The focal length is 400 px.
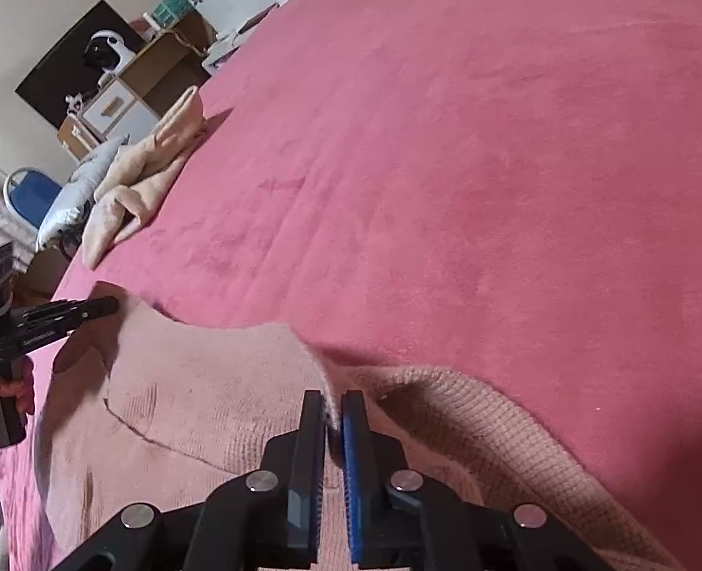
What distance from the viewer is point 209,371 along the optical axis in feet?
0.778

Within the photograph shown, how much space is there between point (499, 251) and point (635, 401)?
0.106 m

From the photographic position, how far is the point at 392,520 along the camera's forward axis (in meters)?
0.069

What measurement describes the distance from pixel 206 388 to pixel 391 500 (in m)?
0.187

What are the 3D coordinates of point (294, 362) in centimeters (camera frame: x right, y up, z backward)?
(-2.9, -3.9, -20.0)

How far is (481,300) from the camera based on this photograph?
0.195 meters

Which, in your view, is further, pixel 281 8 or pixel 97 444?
pixel 281 8

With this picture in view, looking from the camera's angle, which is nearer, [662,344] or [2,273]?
[662,344]

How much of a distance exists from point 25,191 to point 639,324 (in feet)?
6.104

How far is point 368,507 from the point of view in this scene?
0.234 ft

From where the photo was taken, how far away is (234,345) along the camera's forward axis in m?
0.237

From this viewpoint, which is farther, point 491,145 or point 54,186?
point 54,186

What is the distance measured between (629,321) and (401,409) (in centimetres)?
11.1

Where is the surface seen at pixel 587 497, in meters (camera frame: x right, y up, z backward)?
(0.090, -0.078, -0.116)

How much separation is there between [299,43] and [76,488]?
0.820 metres

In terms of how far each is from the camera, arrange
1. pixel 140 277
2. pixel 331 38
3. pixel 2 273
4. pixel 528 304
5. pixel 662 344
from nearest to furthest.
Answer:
pixel 662 344 < pixel 528 304 < pixel 2 273 < pixel 140 277 < pixel 331 38

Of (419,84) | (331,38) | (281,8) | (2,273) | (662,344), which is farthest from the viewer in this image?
(281,8)

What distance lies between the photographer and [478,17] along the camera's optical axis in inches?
14.88

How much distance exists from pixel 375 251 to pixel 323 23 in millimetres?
715

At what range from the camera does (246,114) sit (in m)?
0.585

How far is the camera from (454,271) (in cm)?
21.3

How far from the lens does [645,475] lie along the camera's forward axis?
110 millimetres

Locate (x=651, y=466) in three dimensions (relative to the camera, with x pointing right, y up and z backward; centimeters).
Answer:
(11.7, -6.8, -11.0)
